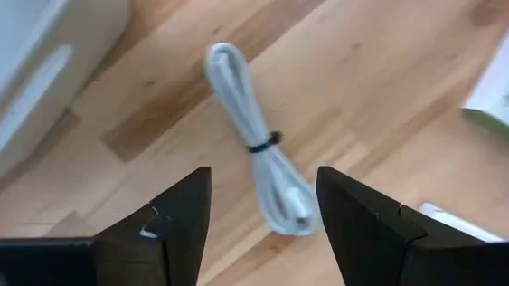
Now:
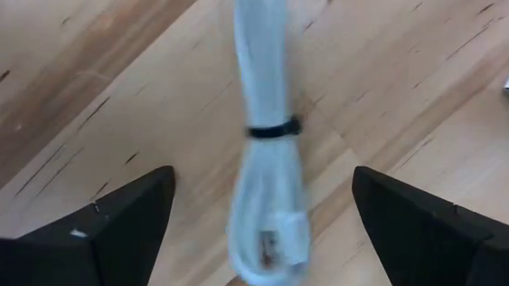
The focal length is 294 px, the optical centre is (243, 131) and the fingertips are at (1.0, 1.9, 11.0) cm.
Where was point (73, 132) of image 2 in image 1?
[190, 120]
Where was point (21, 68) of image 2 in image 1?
[161, 80]
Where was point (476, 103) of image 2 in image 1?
[444, 118]
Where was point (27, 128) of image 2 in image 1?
[160, 117]
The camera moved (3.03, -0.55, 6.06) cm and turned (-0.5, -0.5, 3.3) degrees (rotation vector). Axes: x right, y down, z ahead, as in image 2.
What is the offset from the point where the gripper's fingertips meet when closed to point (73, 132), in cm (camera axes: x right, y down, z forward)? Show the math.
Match in image 1: (190, 120)
Lens distortion: small
Without the rotation = (190, 120) rotated by (0.5, 0.5, -3.3) degrees = (192, 120)
Disparity in x = 192 - 73 = 119 px
Pixels from centre = 192 - 243 = -51 px
Depth = (focal length * move right - pixels from centre * move ahead) / disparity = (294 * 3.03 - (-51) * 6.06) / 119 = (890.82 - (-309.06)) / 119 = 1199.88 / 119 = 10.1 cm
Right of the camera = (x - centre x) * depth / focal length = (73 - 243) * 10.1 / 294 = -5.8 cm
Down from the camera = (y - centre y) * depth / focal length = (132 - 131) * 10.1 / 294 = 0.0 cm
From the fingertips = (right, down, depth) - fingertips = (-5.8, 0.0, 10.1) - (1.0, 1.9, 11.0) = (-6.8, -1.9, -0.9) cm
Between the fingers? no
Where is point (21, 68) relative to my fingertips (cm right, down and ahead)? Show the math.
Match in image 1: (161, 80)
Lens distortion: small
Without the rotation = (161, 80) rotated by (0.5, 0.5, -3.3) degrees = (161, 82)
Disparity in x = 161 - 21 = 140 px
Pixels from centre = 161 - 243 = -82 px
Depth = (focal length * move right - pixels from centre * move ahead) / disparity = (294 * 3.03 - (-82) * 6.06) / 140 = (890.82 - (-496.92)) / 140 = 1387.74 / 140 = 9.9 cm
Right of the camera = (x - centre x) * depth / focal length = (21 - 243) * 9.9 / 294 = -7.5 cm
Down from the camera = (y - centre y) * depth / focal length = (68 - 131) * 9.9 / 294 = -2.1 cm
From the fingertips = (right, down, depth) - fingertips = (-7.5, -2.1, 9.9) - (1.0, 1.9, 11.0) = (-8.5, -4.0, -1.1) cm
Between the fingers? no
